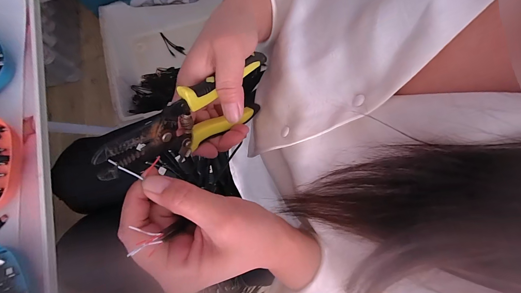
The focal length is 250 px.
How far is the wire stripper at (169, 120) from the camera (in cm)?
20.8
